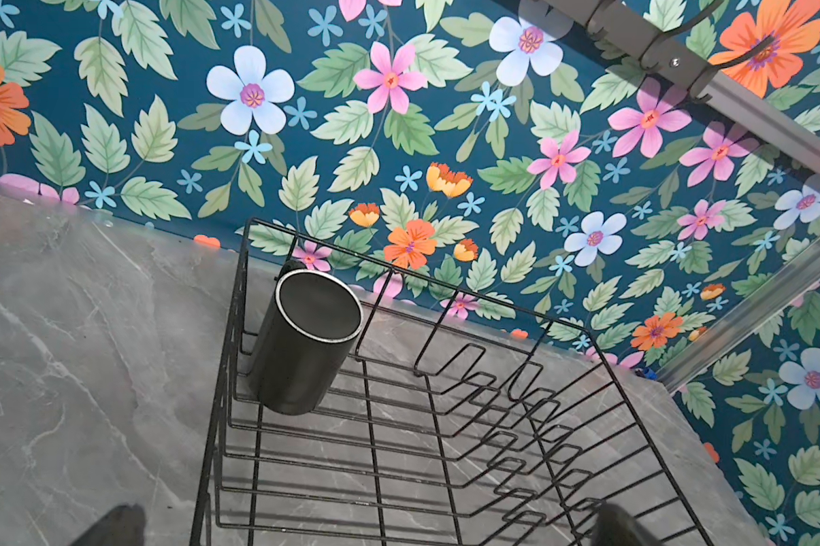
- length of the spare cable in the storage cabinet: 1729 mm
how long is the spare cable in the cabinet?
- The spare cable is 1729 mm long.
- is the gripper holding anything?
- No, nothing
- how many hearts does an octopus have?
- An octopus has three hearts.
- Is the arm lined up on the black mug near 305,338, give or take 5 centimetres?
- no
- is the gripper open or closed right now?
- It's open, with the two blurry fingertips far apart at the bottom of the frame.
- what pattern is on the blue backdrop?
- It has a floral print with pink, orange and pale blue flowers and green leaves.
